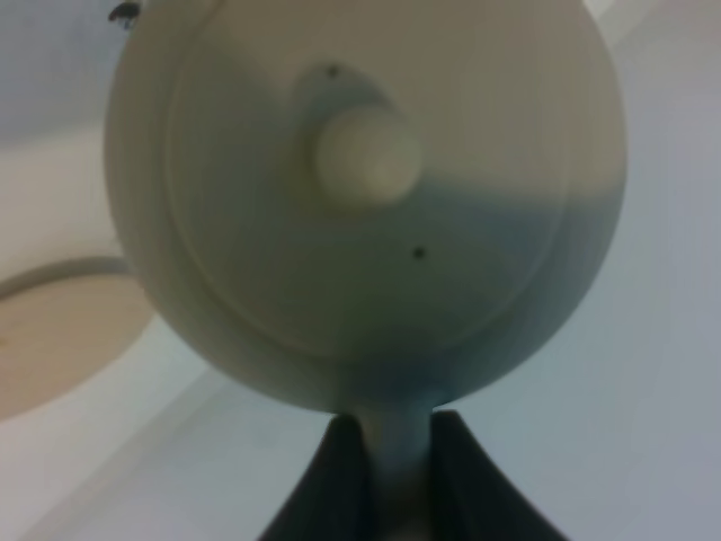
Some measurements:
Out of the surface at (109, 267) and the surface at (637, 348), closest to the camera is the surface at (109, 267).
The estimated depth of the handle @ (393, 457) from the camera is 9.8 cm.
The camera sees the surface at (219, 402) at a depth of 51.7 cm.
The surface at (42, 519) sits 52.4 cm from the camera.
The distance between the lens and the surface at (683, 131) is 48.2 cm.
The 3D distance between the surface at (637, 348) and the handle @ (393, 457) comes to 42.0 cm.
